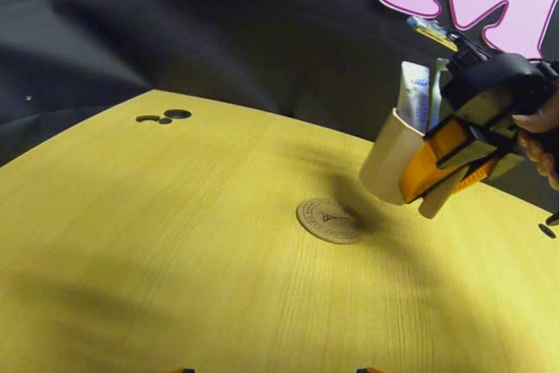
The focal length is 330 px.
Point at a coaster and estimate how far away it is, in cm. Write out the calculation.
Pixel: (330, 220)
Opposite edges: (297, 208), (362, 233)
Size in pixels = sqrt((362 - 297)^2 + (233 - 208)^2) = 70 px
Physical size ≈ 8.8 cm
Depth = focal length * physical size / size in pixels = 330 * 8.8 / 70 = 41.5 cm
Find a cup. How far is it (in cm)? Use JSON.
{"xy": [388, 156], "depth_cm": 31.3}
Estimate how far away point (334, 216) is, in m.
0.409
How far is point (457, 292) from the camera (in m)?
0.343
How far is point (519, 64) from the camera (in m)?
0.164
